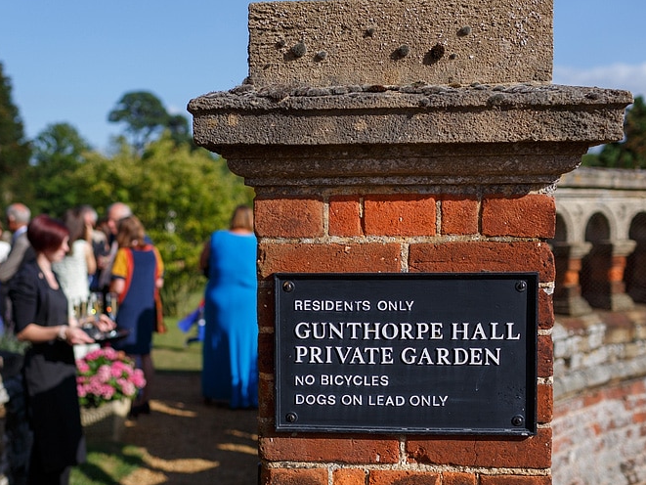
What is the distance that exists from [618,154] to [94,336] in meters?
6.75

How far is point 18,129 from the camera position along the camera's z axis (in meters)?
32.8

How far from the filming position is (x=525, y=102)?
176 centimetres

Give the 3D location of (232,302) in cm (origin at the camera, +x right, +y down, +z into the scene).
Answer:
(-87, 57, 703)

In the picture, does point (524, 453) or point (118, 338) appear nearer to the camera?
point (524, 453)

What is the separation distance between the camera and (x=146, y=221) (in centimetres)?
1740

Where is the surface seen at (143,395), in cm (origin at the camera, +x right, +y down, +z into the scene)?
(-176, 150, 712)

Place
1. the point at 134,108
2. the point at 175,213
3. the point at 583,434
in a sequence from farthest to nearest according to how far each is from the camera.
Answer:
the point at 134,108 > the point at 175,213 > the point at 583,434

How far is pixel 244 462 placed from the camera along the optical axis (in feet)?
20.0

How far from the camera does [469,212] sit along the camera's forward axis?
1.90m

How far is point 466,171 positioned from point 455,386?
1.80 feet

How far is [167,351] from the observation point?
37.1 feet

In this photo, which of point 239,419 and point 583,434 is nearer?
point 583,434

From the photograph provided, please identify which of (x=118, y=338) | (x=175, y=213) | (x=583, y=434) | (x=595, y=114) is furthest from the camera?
(x=175, y=213)

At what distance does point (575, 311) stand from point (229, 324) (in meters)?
3.21

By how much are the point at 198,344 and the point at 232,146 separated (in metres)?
10.6

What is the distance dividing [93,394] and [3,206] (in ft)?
90.2

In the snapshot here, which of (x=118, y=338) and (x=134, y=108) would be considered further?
(x=134, y=108)

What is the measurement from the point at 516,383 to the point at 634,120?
7.35 meters

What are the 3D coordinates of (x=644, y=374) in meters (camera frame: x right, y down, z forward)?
(2.36, 0.97, 5.59)

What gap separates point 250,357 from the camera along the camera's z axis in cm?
727

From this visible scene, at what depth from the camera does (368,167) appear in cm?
187

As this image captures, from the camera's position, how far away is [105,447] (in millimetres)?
6126
